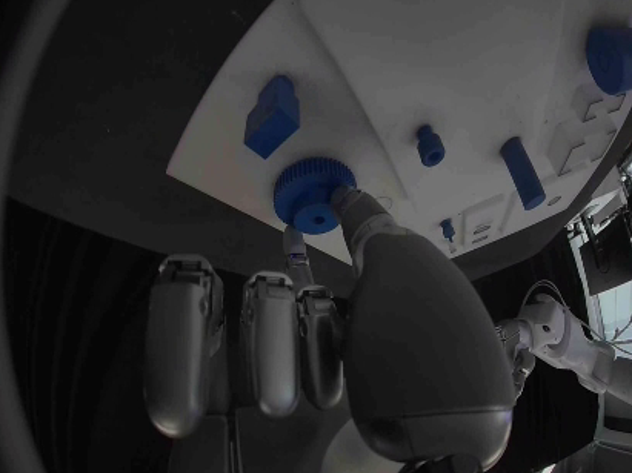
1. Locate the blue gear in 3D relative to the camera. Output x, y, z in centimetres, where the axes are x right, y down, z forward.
[-2.3, -3.6, 12.5]
